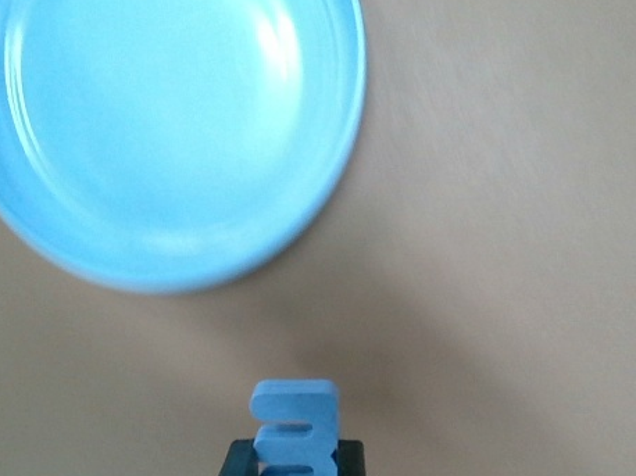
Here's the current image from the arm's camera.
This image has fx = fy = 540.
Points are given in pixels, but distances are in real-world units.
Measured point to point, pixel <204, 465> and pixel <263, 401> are 6 in apart.
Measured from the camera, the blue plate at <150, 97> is 10 in away.
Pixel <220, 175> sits 10 in from the camera.
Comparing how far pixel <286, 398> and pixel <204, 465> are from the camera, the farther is pixel <204, 465>.
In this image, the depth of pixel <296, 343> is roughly 11 in.
